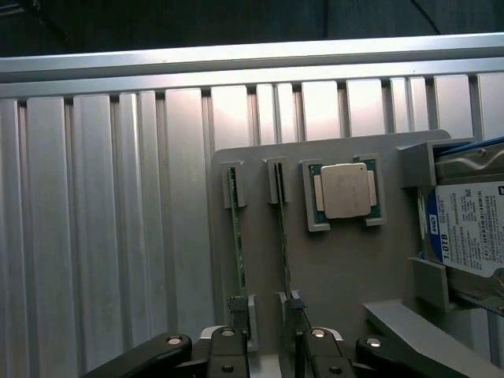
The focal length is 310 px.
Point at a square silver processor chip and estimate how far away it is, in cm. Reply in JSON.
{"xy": [346, 191], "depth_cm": 24.8}
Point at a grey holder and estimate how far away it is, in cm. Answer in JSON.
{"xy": [331, 268], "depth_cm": 25.9}
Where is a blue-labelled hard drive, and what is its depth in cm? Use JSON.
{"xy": [468, 224], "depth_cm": 20.0}
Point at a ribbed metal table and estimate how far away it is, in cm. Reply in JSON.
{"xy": [103, 237], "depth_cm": 26.4}
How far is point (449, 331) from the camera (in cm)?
26.2
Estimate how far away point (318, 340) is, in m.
0.099
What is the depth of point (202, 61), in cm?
27.1
